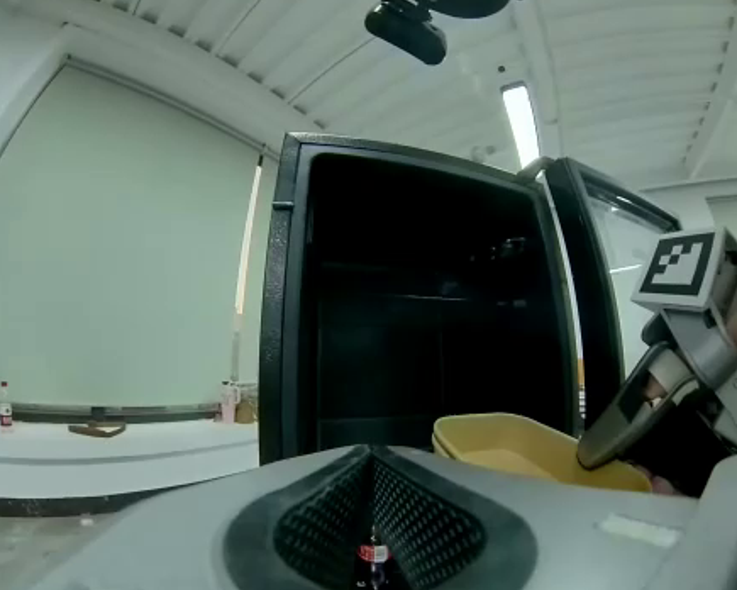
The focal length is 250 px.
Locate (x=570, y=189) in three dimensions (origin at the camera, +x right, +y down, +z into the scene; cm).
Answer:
(26.6, -14.7, 28.1)

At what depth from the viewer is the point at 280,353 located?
8.38 inches

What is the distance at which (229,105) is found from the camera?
1.61 m

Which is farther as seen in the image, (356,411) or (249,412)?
(249,412)

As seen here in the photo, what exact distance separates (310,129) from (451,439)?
2635 mm

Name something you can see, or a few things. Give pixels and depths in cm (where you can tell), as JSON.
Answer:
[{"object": "container", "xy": [531, 445], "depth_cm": 19.6}, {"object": "fridge", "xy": [410, 302]}]

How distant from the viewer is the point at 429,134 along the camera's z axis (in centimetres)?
233.4

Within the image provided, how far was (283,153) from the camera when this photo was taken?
0.880 ft

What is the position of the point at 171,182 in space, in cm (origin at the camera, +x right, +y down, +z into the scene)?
(-129.7, -78.6, 140.9)

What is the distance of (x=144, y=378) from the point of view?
1.15 meters

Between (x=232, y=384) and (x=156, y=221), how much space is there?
1143mm

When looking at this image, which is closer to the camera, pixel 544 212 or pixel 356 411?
pixel 544 212

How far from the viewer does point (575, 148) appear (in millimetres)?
2156

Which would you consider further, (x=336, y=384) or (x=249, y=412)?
(x=249, y=412)

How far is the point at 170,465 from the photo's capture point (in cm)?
92.6

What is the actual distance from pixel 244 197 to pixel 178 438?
68.36 inches

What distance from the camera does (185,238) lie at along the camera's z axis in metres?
1.47

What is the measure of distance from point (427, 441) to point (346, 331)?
296 mm
